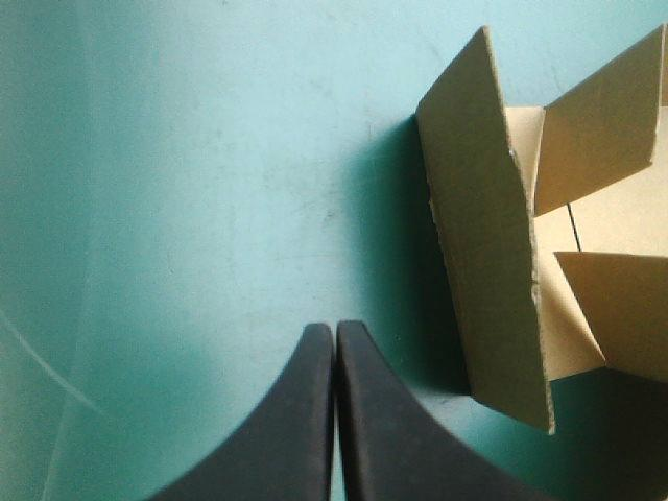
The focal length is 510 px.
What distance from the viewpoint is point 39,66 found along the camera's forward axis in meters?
0.270

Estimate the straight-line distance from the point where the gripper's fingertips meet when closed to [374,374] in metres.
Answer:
0.030

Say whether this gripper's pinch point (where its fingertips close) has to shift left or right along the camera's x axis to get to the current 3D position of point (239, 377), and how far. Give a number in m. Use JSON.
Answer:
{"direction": "left", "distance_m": 0.048}

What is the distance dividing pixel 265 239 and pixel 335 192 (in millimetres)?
52

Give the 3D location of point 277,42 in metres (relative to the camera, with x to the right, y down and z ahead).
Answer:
(-0.032, -0.113, 0.319)

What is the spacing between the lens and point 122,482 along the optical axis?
0.240 meters

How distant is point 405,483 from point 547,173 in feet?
1.059

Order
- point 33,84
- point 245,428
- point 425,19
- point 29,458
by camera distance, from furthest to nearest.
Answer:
1. point 425,19
2. point 33,84
3. point 29,458
4. point 245,428

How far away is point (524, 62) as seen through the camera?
38.0 cm

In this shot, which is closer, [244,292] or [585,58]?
[244,292]

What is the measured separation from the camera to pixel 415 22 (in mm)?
357

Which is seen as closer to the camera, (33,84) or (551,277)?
(33,84)

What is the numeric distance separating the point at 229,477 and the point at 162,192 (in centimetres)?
23.2

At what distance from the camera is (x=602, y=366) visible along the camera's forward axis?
34.0 cm

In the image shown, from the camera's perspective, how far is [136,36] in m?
0.291

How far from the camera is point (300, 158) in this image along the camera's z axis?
0.306 meters

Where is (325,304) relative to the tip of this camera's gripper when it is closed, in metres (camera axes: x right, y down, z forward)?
(-0.004, 0.013, 0.170)

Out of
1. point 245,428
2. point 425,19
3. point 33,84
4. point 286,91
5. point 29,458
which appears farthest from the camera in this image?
point 425,19

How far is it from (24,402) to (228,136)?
164mm

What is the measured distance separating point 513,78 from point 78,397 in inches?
13.24

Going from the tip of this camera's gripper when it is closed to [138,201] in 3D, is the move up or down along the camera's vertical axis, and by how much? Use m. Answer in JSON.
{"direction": "up", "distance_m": 0.043}

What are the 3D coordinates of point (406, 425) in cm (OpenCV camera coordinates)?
(1.1, 2.9, 7.6)

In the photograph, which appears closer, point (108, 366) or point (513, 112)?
point (108, 366)

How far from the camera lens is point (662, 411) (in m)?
0.347

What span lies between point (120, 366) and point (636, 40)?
450mm

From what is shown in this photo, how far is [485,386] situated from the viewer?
28.9cm

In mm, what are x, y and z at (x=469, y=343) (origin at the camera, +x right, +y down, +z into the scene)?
(81, 69, 302)
